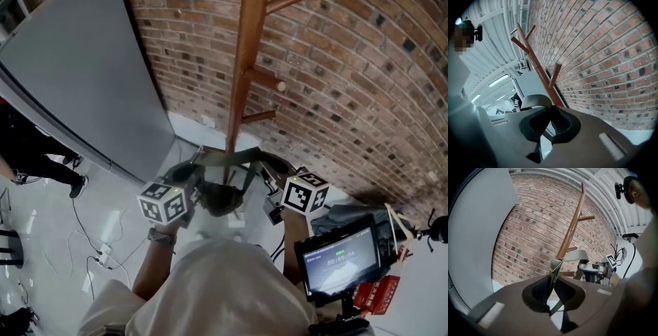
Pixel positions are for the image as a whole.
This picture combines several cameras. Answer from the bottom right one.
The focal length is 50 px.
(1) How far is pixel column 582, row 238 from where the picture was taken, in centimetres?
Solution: 60.5 centimetres.
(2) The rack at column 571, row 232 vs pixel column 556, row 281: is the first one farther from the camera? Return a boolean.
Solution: True
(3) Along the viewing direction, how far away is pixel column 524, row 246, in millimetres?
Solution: 476 millimetres.
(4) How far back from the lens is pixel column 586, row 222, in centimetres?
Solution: 59.7 centimetres.
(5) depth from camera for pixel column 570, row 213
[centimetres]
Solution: 53.7 centimetres.
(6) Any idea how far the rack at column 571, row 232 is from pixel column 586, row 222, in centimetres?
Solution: 68.6 centimetres.
